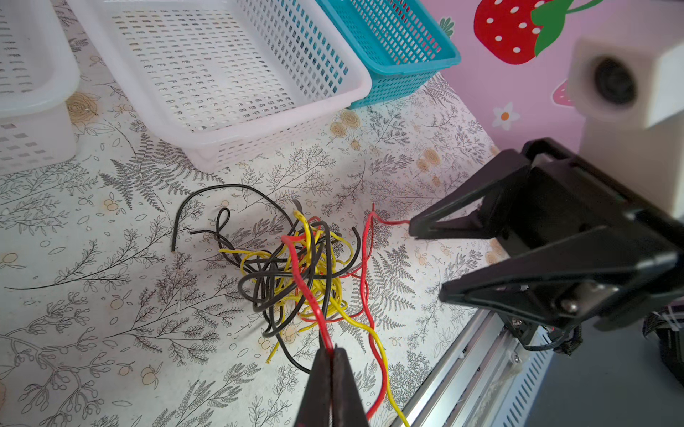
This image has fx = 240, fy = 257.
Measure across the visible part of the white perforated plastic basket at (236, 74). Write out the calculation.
True size ~ 25.2 cm
Edges: (120, 85), (370, 85)
Apparent size = 370 - 120 = 250 px
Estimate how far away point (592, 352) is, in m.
0.435
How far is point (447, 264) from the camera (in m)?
0.388
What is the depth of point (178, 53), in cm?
33.8
